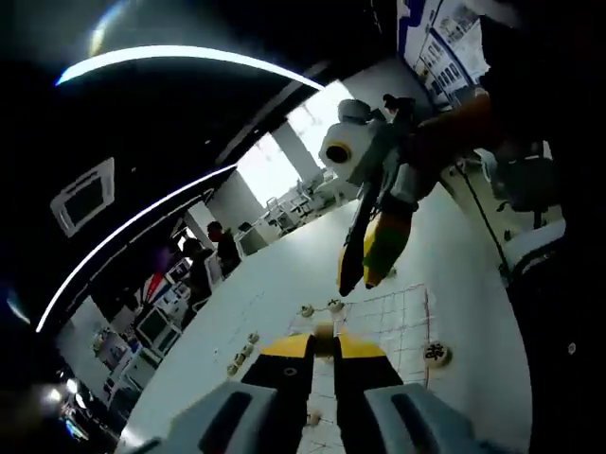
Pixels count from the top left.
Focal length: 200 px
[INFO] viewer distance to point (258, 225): 4.08 metres
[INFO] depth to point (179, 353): 0.56 metres
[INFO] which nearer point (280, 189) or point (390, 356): point (390, 356)
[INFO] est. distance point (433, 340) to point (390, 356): 0.05 metres
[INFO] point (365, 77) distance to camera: 3.09 metres
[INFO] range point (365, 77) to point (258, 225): 4.09 metres
